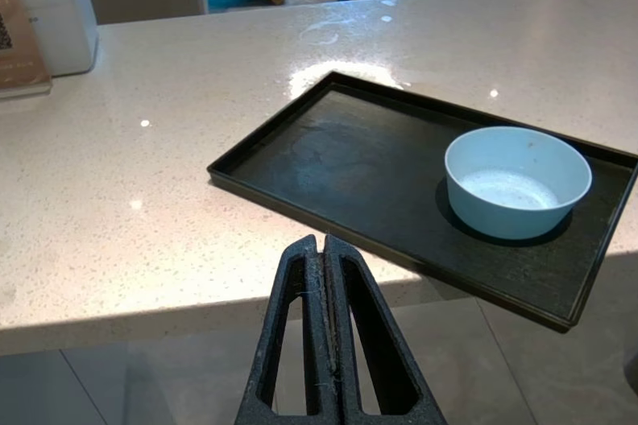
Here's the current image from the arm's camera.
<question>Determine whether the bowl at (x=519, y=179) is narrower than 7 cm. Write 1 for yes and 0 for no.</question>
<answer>0</answer>
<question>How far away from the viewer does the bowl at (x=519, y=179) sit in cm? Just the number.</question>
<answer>50.2</answer>
